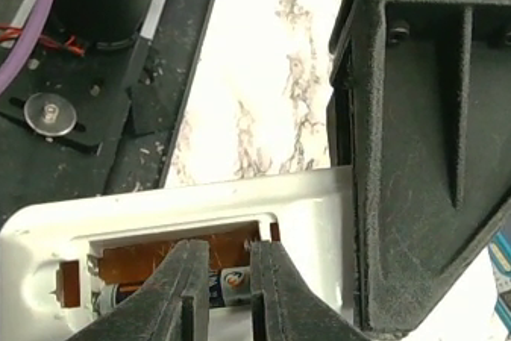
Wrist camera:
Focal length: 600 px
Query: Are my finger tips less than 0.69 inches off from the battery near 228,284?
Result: yes
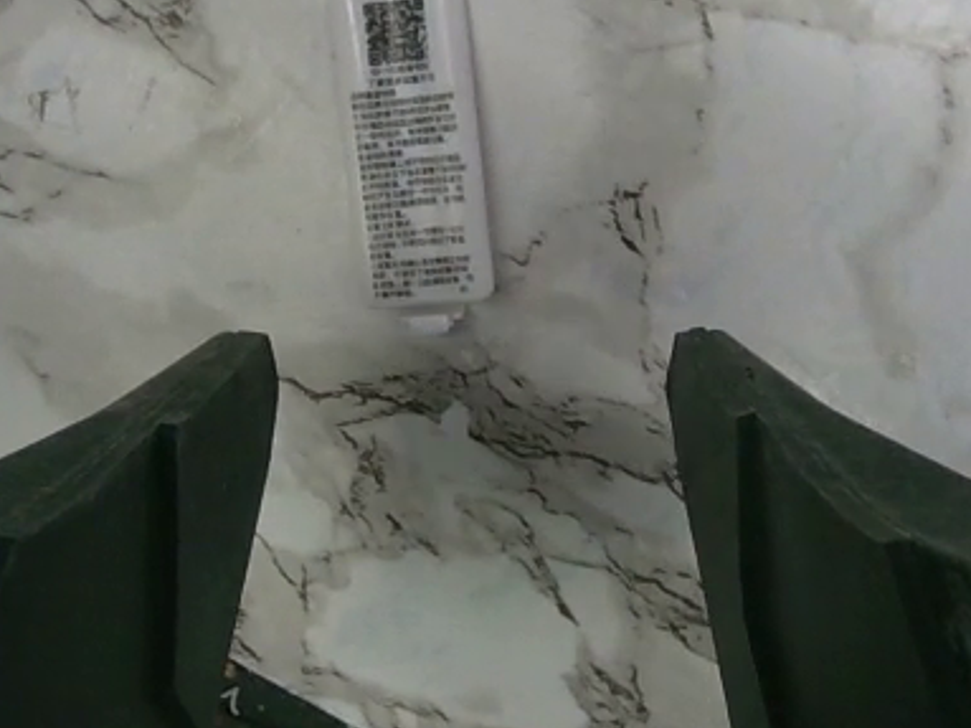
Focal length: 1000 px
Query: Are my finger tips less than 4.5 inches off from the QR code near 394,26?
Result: yes
